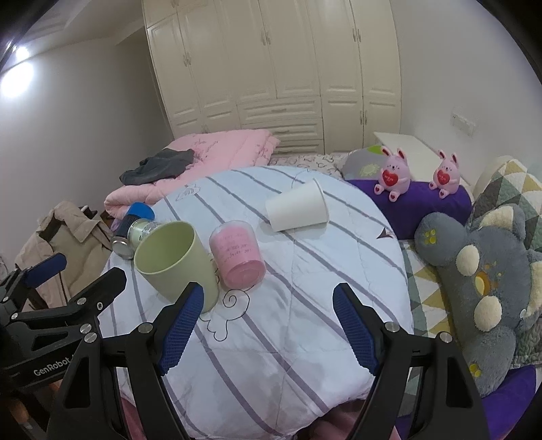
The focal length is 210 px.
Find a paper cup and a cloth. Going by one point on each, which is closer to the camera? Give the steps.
Paper cup: at (300, 206), depth ≈ 29.1 cm
Cloth: at (168, 164), depth ≈ 99.4 cm
Comparison: 29.1 < 99.4
Closer: paper cup
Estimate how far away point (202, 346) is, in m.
0.205
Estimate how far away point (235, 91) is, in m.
1.600
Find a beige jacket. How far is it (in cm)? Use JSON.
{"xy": [93, 233], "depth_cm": 68.4}
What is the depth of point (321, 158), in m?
1.450
